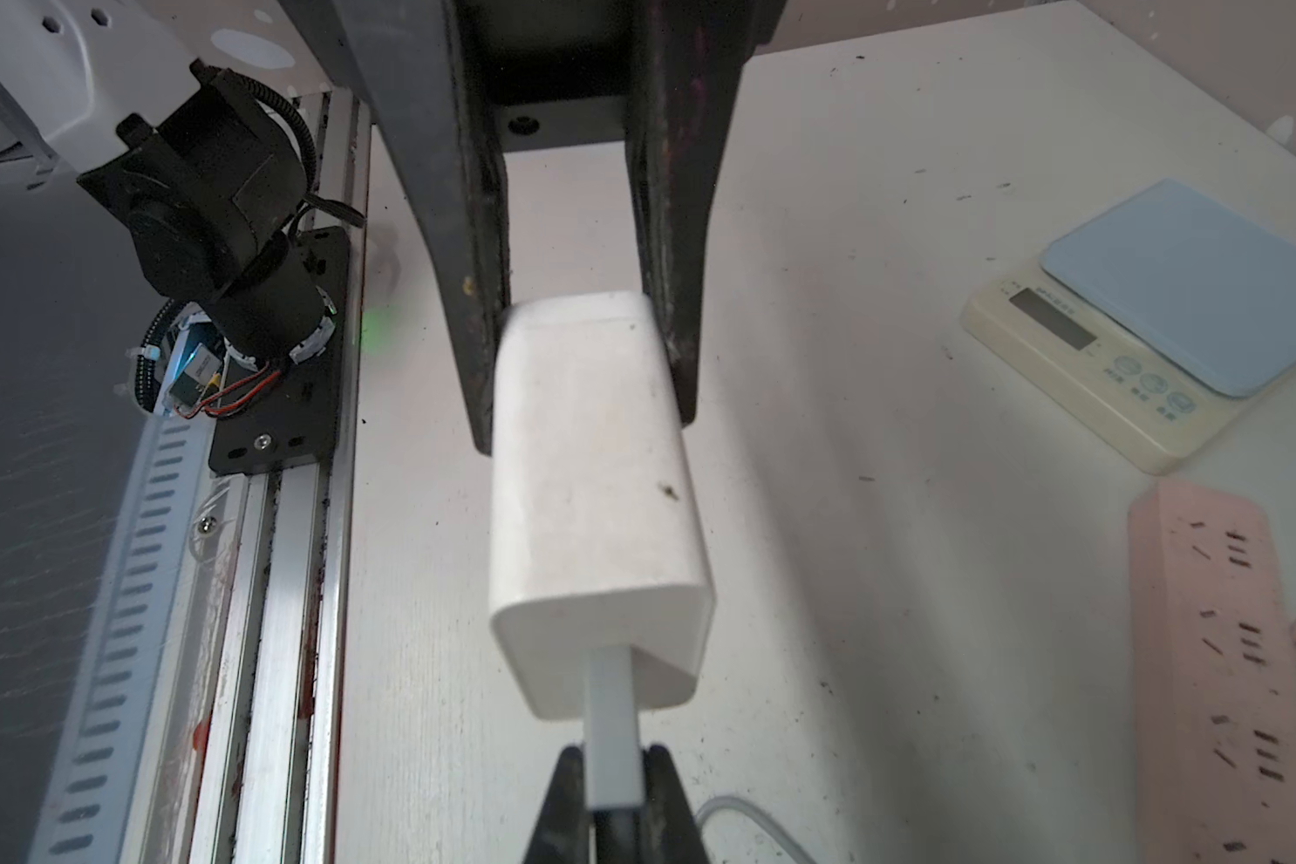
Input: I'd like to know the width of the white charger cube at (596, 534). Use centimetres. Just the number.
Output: 2.9
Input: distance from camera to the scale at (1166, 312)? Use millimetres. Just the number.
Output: 331
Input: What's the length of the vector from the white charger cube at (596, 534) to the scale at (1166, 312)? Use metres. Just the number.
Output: 0.412
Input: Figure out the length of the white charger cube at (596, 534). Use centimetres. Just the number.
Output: 5.6
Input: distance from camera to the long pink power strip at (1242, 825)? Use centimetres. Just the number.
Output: 21.2
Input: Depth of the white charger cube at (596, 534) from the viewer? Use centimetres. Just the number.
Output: 8.0
